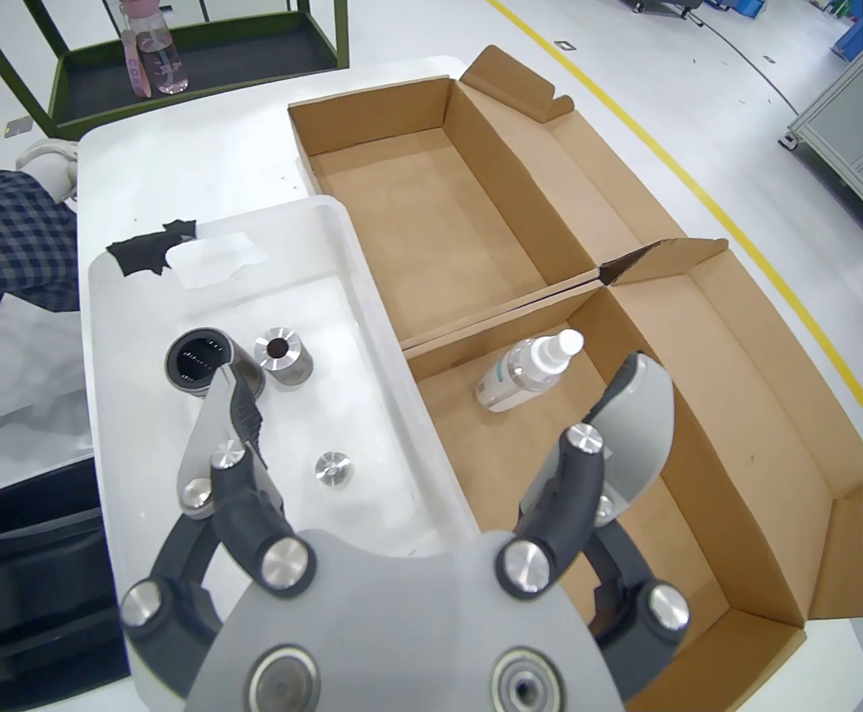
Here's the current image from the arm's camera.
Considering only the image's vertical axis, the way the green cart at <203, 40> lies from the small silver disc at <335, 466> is up.
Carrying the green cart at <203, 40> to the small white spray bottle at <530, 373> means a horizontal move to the right in the frame.
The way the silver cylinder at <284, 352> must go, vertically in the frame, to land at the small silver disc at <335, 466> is down.
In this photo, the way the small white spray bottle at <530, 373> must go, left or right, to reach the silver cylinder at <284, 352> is left.
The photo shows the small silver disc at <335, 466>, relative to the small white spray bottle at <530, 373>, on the left.
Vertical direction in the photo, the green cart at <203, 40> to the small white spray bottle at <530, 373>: down.
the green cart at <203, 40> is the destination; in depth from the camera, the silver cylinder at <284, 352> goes farther
